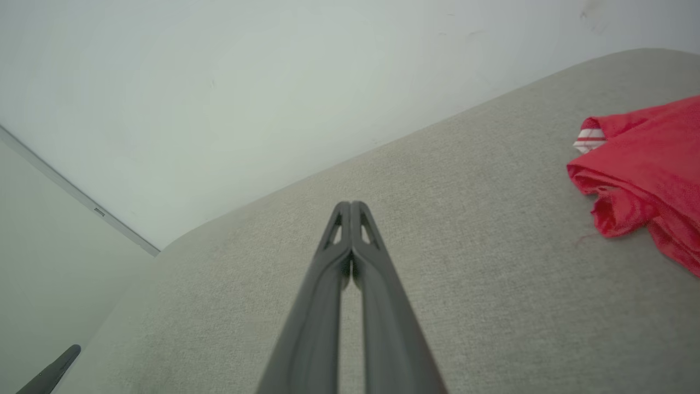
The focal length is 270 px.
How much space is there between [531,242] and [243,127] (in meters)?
0.666

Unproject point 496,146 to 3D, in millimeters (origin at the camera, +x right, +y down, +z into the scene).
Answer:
(176, -56, 317)

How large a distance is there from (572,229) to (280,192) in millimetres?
478

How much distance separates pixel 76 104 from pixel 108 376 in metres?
0.738

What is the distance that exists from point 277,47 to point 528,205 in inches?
21.81

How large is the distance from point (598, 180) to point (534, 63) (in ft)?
1.466

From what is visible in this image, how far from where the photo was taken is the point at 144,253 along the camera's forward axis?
104.6cm

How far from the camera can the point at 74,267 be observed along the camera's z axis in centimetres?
85.4

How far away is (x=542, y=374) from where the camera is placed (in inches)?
6.14

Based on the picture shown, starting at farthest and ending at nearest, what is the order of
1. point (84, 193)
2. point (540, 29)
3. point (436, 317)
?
point (84, 193) → point (540, 29) → point (436, 317)

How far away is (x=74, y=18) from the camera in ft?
1.868

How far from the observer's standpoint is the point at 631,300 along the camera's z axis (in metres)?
0.157

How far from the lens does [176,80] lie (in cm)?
63.3

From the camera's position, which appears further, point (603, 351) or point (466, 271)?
point (466, 271)

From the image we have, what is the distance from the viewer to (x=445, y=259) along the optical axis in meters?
0.238

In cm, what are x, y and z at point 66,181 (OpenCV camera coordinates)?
(-98.8, -4.2, 89.6)

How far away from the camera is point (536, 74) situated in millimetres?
535

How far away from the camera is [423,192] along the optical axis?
0.317m

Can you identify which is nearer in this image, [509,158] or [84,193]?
[509,158]

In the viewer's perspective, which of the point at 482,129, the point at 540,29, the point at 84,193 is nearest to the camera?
the point at 482,129

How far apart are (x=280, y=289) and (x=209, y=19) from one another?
0.568 meters

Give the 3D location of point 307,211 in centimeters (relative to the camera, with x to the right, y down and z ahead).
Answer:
(-6.6, 2.8, 42.2)

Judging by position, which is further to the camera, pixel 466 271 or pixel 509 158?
pixel 509 158
